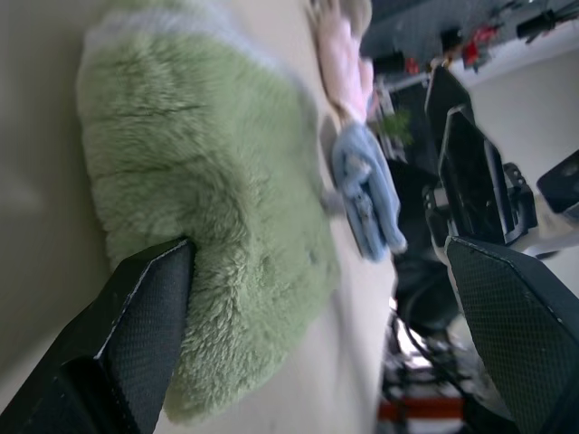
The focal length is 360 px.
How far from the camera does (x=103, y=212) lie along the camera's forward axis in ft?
0.298

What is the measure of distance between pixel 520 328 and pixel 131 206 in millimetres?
90

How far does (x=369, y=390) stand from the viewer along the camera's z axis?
0.320 meters

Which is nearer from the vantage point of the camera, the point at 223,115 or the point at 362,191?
the point at 223,115

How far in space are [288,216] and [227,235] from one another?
4.2cm

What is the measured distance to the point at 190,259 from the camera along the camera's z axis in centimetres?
9.1

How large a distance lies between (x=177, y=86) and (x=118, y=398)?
7.1 centimetres

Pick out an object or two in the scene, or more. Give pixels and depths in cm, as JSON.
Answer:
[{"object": "towel", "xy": [208, 199], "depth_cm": 9.3}]

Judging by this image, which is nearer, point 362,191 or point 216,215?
point 216,215

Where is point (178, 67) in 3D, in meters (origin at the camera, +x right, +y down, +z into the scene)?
(-0.029, -0.039, 0.092)

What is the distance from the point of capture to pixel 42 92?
87 millimetres

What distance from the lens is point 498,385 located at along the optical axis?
0.075 m

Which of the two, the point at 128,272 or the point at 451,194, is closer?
the point at 128,272

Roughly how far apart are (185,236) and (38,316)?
0.035m

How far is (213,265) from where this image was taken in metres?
0.092

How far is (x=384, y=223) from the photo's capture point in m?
0.431

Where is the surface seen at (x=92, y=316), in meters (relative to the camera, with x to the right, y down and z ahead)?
(-0.034, 0.017, 0.062)

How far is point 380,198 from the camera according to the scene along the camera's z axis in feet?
1.375
